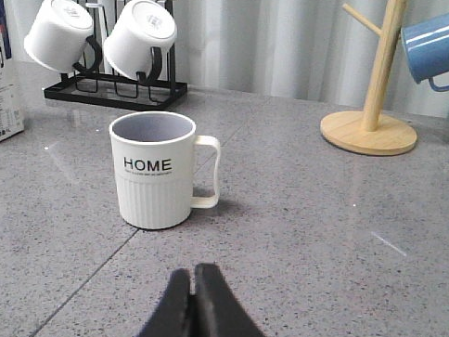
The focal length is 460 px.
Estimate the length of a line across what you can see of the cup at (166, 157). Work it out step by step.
Actual span ≈ 11.4 cm
Opposite edges: (161, 111), (175, 223)
Span in pixels = √((175 − 161)² + (223 − 111)²) = 113 px
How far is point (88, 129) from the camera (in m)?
0.681
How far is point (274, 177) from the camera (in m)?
0.550
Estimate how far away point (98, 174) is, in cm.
55.9
